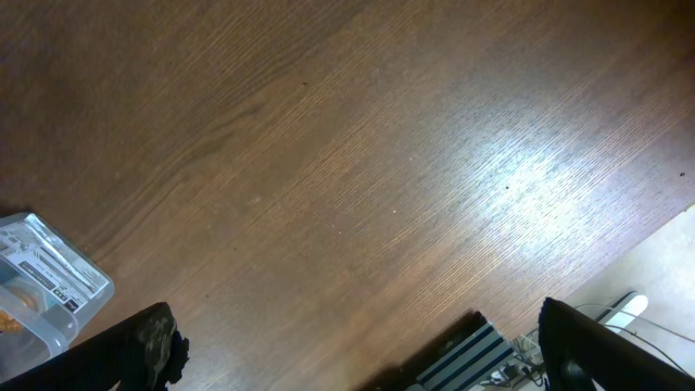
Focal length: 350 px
Say how the jaws should travel, in their own frame, to arrive at the ribbed black strip at pixel (442, 365). (in inches) Digits only. Positive means right and up and forward.
[4.3, -10.5, 8.2]
Determine the left-right offset of the container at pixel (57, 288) from the fingertips. (in inches) Digits only. Use signs: + is right.
-9.4
What forward distance along the gripper's axis separates the fingertips from the container? (in inches) Digits only.
6.2
